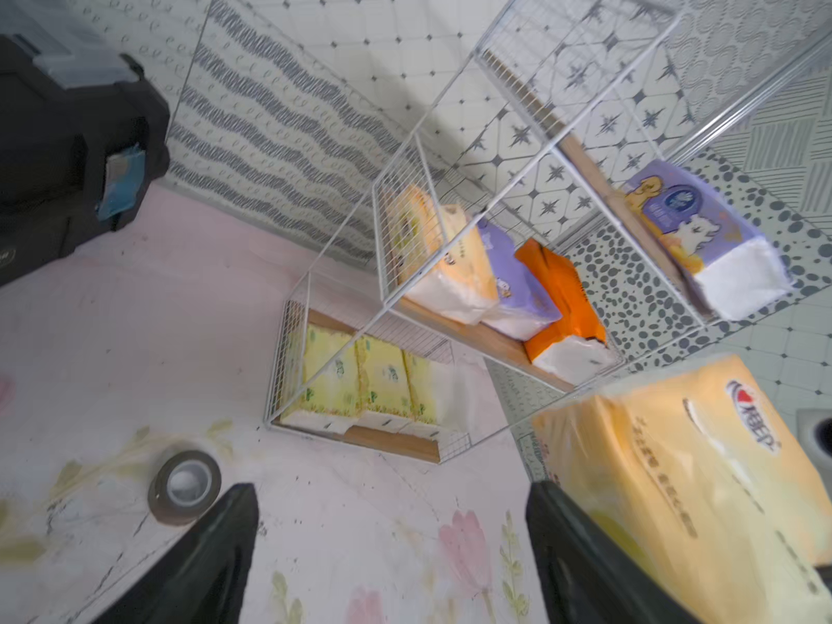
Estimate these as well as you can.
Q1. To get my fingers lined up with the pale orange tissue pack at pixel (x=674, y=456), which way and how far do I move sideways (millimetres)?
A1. Estimate: 101 mm right.

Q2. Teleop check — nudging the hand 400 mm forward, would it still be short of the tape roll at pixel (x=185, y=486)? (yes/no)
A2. no

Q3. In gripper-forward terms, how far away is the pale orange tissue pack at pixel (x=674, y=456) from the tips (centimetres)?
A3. The pale orange tissue pack at pixel (x=674, y=456) is 2.6 cm ahead.

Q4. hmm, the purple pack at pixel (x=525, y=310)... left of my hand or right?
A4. Right, as far as I can tell.

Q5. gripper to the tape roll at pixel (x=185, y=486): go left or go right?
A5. Left, judging by the image.

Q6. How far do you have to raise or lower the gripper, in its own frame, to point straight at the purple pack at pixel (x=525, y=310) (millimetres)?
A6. In the gripper's frame, the vertical correction needed to align with the purple pack at pixel (x=525, y=310) is 89 mm down.

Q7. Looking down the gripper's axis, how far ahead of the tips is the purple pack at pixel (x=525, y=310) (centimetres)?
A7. Approximately 27.4 cm.

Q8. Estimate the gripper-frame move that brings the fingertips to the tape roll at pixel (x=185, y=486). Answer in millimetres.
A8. In the tool frame, the offset from the fingertips to the tape roll at pixel (x=185, y=486) is 194 mm left, 204 mm down and 159 mm forward.

